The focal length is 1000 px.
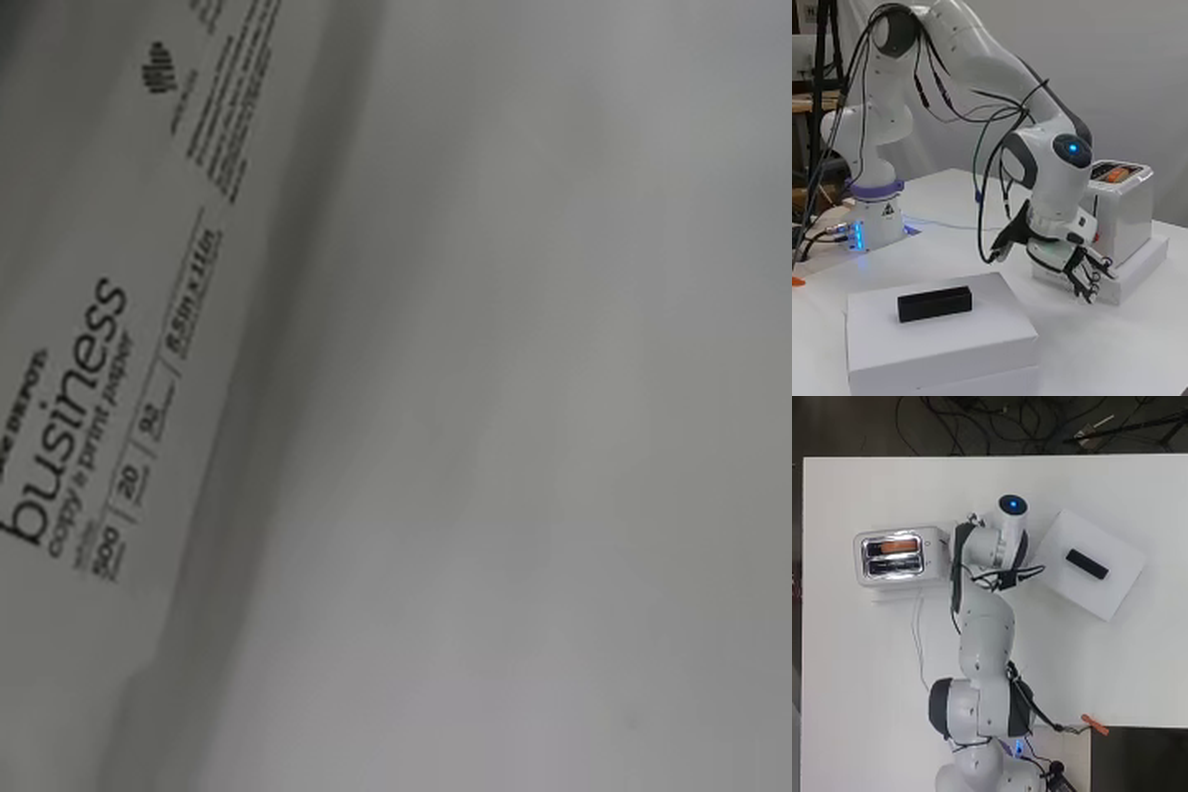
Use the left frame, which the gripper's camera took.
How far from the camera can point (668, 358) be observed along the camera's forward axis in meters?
0.157

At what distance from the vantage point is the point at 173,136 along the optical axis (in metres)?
0.155

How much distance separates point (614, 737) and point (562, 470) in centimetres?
3.9

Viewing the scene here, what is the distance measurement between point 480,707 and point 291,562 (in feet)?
0.128

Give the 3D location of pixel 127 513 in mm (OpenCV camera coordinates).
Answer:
(-40, 18, 150)

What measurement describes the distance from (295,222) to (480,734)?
9.6 cm

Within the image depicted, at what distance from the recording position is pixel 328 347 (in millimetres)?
180

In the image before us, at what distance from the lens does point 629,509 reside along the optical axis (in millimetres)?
148

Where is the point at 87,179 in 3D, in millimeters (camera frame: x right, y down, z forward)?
(-44, -31, 143)

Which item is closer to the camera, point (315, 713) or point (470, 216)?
point (315, 713)

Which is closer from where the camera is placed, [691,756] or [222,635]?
[691,756]

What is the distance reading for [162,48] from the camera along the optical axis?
0.503 ft

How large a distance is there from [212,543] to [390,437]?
0.035 metres

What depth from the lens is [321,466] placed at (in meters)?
0.169

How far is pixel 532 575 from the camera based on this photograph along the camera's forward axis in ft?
0.488

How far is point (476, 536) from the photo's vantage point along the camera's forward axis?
154mm

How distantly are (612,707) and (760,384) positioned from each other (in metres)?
0.052

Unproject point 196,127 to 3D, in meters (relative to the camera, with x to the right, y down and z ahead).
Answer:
(-0.032, -0.043, 0.158)

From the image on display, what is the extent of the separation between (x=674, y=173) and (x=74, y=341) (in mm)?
102

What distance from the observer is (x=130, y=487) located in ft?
0.492

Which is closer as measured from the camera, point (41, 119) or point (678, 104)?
point (41, 119)
